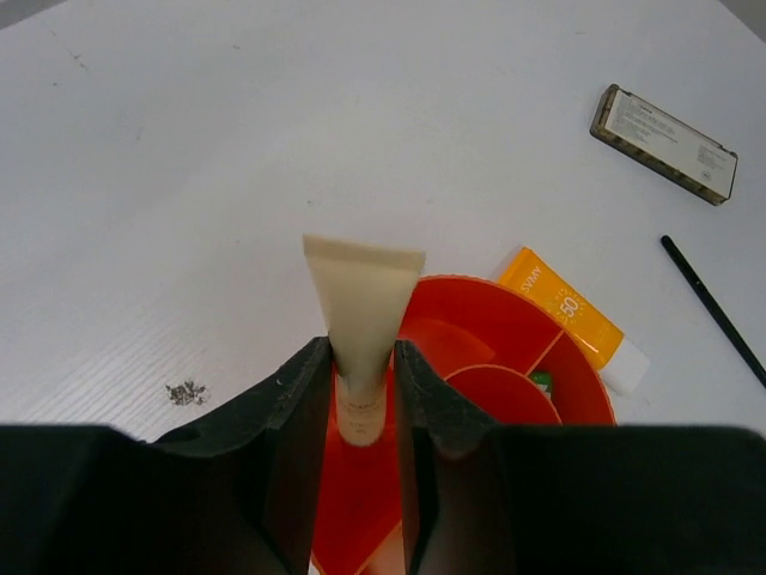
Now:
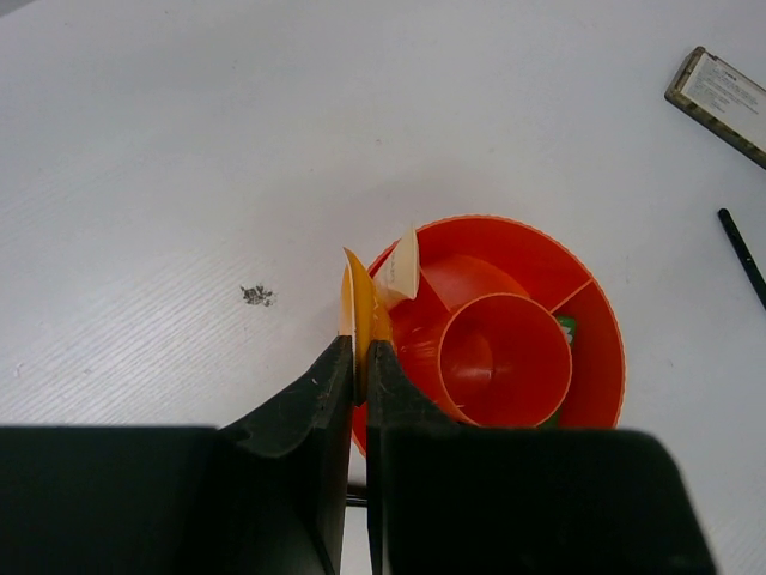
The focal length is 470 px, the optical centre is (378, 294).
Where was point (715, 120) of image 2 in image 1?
[641, 151]
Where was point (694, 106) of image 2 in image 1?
[620, 139]
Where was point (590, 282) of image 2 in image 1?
[562, 333]
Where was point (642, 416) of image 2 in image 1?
hidden
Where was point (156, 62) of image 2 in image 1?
[45, 139]
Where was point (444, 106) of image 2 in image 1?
[376, 160]
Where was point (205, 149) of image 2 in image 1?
[111, 230]
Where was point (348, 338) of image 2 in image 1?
on the gripper
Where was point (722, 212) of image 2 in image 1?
[664, 239]
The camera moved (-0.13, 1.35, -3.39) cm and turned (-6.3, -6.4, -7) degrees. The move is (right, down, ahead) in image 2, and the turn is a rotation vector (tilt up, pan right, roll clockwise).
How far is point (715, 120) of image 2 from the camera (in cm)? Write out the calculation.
Same point in image 1: (641, 151)
Lens distortion: small
Without the rotation = (641, 151) rotated by (6.3, 6.4, 7) degrees = (748, 120)
Parallax in x = 748 - 715 = 33 px
Pixels from centre = 748 - 378 = 370 px
Depth = (focal length * move right - pixels from centre * move ahead) / parallax = (470 * (-0.13) - 370 * (-3.39)) / 33 = (-61.1 - (-1254.3)) / 33 = 1193.2 / 33 = 36.2 cm
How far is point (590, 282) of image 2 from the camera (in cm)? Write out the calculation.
Same point in image 1: (562, 333)
Lens distortion: small
Without the rotation = (562, 333) rotated by (6.3, 6.4, 7) degrees = (621, 308)
Parallax in x = 621 - 590 = 31 px
Pixels from centre = 621 - 378 = 243 px
Depth = (focal length * move right - pixels from centre * move ahead) / parallax = (470 * (-0.13) - 243 * (-3.39)) / 31 = (-61.1 - (-823.77)) / 31 = 762.67 / 31 = 24.6 cm
